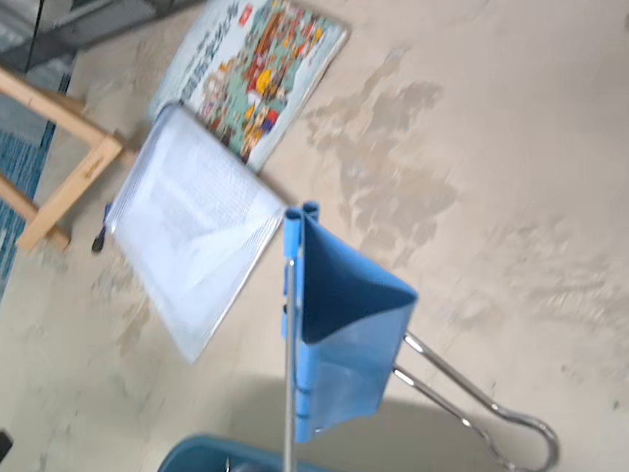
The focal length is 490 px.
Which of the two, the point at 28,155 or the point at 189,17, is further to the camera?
the point at 28,155

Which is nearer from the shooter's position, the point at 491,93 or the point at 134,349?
the point at 491,93

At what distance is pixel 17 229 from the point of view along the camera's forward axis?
2.585 feet

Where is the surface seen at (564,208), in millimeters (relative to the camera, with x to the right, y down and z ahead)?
(160, -17, 329)

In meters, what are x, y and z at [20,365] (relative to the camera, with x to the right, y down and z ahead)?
(-0.389, 0.159, 0.631)

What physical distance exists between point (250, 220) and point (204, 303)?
0.088 metres

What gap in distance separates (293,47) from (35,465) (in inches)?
20.47

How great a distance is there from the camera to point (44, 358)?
1.987 ft

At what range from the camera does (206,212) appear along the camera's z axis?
0.505 meters

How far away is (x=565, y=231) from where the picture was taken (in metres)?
0.324

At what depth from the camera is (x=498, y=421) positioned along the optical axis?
310 mm

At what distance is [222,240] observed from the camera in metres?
0.480

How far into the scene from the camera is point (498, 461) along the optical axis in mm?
302

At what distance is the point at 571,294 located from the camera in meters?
0.311

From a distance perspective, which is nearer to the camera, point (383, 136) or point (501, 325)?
point (501, 325)

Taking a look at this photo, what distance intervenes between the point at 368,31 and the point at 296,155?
126 mm

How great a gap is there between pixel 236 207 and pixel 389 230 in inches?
6.31
